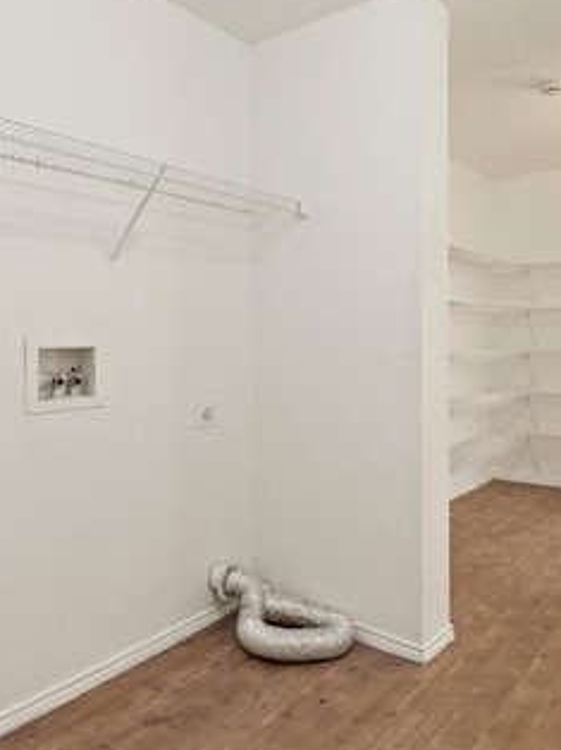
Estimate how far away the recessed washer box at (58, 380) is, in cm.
203.1
